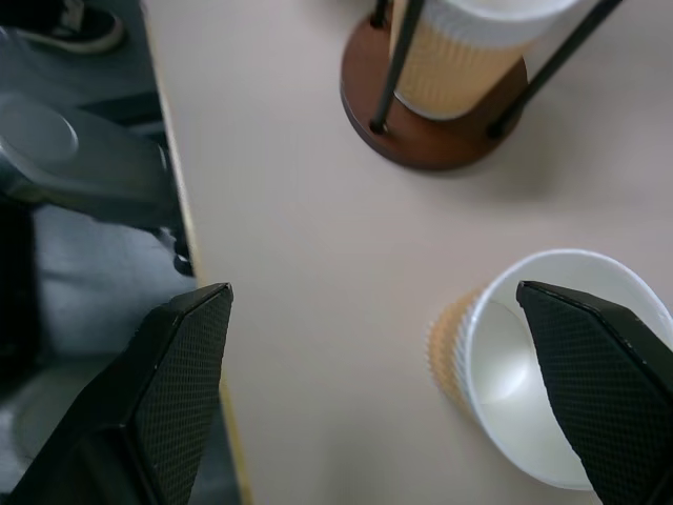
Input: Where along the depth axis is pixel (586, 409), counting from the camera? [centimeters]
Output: 7.7 centimeters, roughly.
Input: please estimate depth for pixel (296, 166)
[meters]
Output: Its depth is about 0.233 meters.
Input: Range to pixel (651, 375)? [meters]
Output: Approximately 0.062 meters.
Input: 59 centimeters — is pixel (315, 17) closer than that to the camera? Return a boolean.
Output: true
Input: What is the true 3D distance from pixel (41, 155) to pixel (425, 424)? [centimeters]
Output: Roughly 36.1 centimeters.
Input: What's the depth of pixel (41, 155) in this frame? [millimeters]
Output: It's about 342 millimeters away.
